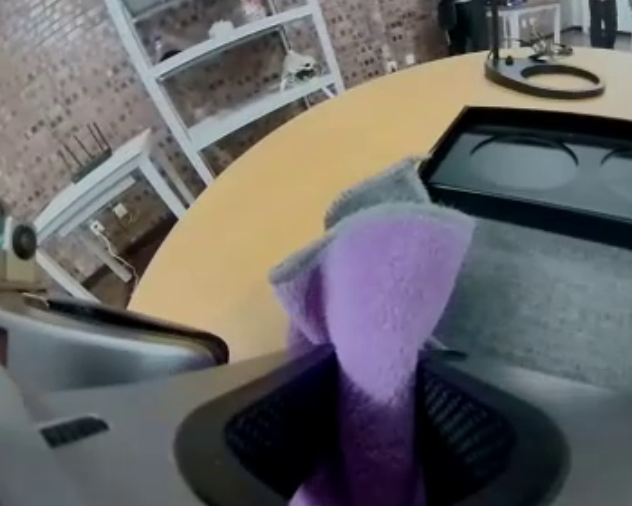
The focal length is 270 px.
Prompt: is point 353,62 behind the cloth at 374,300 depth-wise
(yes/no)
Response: yes

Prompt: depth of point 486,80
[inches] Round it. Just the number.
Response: 13

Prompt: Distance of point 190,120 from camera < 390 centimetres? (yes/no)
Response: yes

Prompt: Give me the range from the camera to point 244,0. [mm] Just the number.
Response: 1189

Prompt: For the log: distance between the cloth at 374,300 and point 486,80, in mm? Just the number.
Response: 439

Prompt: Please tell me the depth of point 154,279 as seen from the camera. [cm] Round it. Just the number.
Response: 28

